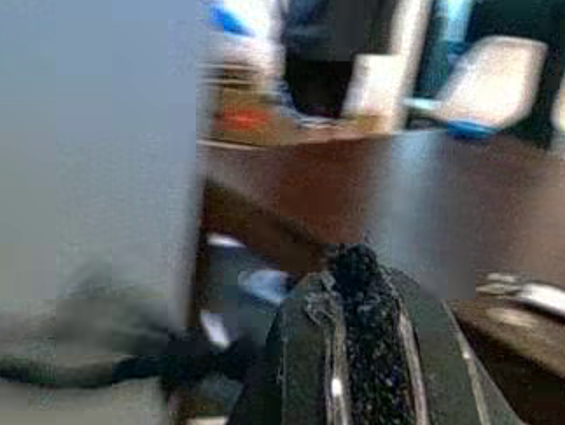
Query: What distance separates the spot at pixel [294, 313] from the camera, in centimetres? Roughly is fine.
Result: ~9 centimetres
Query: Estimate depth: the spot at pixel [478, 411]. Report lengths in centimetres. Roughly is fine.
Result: ~8 centimetres
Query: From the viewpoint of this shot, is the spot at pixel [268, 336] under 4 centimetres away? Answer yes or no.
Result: no
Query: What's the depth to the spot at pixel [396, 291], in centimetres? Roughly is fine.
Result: ~9 centimetres
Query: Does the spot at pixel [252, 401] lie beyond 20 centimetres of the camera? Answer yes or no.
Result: no
